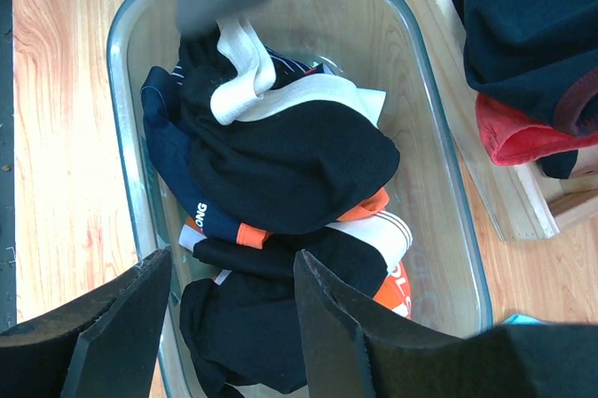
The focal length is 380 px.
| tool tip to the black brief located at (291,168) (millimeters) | 122 |
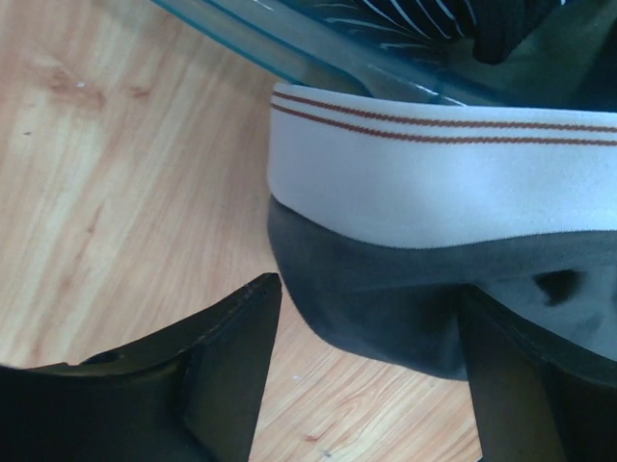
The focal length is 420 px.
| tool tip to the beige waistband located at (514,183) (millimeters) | 74 |
